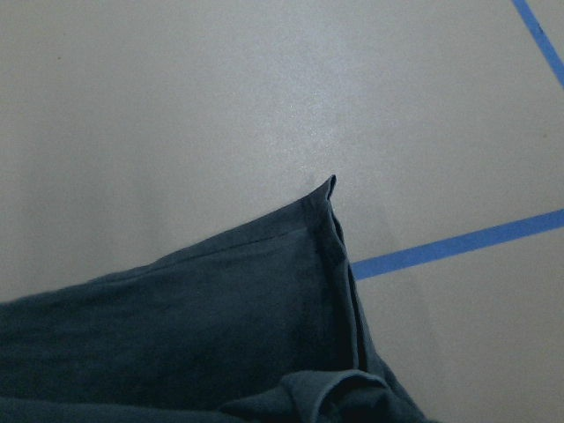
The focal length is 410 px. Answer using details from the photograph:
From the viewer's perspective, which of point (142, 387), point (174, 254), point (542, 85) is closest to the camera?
point (142, 387)

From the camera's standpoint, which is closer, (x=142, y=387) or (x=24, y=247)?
(x=142, y=387)

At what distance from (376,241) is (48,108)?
0.220 m

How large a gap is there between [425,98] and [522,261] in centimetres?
11.6

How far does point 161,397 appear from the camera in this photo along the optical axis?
198 millimetres

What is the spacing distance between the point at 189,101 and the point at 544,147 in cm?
22.6

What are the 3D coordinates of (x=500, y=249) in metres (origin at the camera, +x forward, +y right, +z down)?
(0.230, 0.123, 0.022)

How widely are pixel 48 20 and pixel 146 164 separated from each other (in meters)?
0.140

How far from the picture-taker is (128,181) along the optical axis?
0.242 m

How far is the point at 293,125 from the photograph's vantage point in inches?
10.14

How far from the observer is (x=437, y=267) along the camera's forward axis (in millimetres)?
226

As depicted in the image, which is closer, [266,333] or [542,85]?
[266,333]

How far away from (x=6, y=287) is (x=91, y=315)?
0.052m

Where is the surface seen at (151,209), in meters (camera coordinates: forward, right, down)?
(0.236, -0.076, -0.001)

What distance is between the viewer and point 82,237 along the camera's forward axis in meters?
0.229

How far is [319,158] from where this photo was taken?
0.819 ft

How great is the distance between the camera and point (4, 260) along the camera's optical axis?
22.4 centimetres

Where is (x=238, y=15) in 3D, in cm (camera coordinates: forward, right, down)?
(29.0, -3.2, -13.9)

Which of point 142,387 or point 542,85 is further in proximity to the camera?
point 542,85

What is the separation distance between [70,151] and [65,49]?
0.080 m

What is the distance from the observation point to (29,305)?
0.695 feet

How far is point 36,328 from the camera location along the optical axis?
207 millimetres

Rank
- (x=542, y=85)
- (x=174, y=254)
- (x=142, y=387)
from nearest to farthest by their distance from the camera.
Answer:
(x=142, y=387), (x=174, y=254), (x=542, y=85)
